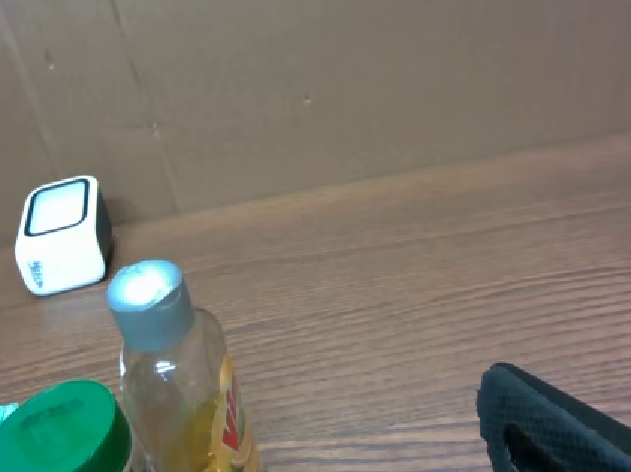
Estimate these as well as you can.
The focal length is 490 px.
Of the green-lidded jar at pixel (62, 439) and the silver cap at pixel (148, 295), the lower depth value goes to the silver cap.
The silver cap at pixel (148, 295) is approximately 1.2 inches in width.
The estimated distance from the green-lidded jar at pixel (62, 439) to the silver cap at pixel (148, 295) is 4.2 inches.
